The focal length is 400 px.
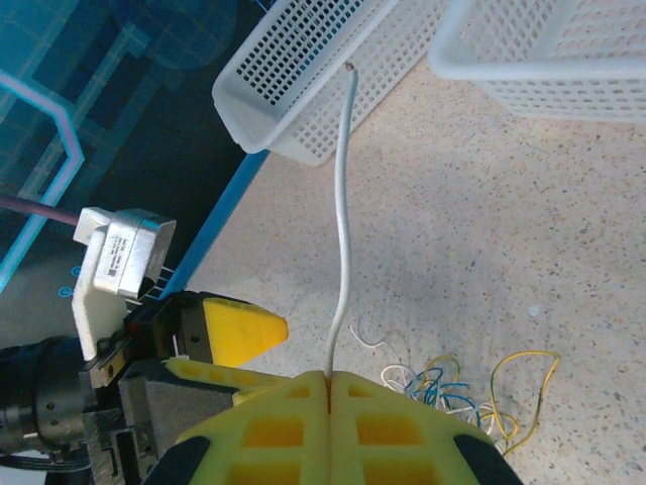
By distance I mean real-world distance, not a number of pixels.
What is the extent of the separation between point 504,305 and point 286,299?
24.4 centimetres

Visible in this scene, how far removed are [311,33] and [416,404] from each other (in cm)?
64.7

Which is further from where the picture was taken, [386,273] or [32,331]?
[32,331]

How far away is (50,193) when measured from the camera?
540mm

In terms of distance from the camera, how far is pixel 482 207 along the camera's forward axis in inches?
14.06

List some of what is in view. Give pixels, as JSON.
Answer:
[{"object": "white cable", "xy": [342, 202]}]

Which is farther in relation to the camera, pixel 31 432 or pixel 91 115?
pixel 91 115

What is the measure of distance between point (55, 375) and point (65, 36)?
0.480 meters

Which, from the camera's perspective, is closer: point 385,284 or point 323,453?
point 323,453

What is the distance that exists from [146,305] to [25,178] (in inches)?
16.00

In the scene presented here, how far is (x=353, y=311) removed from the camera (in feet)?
1.310

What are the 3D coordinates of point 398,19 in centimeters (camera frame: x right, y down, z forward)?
(7.9, -24.2, 41.8)

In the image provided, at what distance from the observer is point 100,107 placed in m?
0.540

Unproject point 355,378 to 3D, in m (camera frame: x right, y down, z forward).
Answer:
(0.007, 0.029, 0.086)

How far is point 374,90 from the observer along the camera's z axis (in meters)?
0.477

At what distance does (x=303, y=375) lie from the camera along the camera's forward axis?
0.287ft

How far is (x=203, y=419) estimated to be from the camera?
15.9cm

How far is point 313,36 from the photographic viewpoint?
613mm
